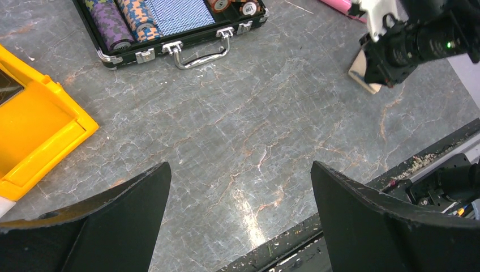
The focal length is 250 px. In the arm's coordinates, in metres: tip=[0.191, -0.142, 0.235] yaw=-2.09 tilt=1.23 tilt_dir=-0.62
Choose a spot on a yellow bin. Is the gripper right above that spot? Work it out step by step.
Yellow bin: pixel (47, 124)
Spot straight below the gripper: (200, 199)
Gap right in the image ~ -0.210 m
Gap up in the image ~ 0.092 m
Image right, in the arm's axes = (cos(yaw), sin(yaw)) = (cos(-2.09), sin(-2.09)) = (-0.496, -0.868)
Image up, in the arm's axes = (-sin(yaw), cos(yaw)) = (0.868, -0.496)
Move = gap right * image right + gap up * image up = -0.210 * (-0.496, -0.868) + 0.092 * (0.868, -0.496) = (0.184, 0.137) m
New position = tip + move = (0.191, -0.142) + (0.184, 0.137) = (0.375, -0.005) m
Length of the move = sqrt(0.184**2 + 0.137**2) = 0.229 m
Lined up (within 0.02 m)? 0.229 >= 0.02, so no
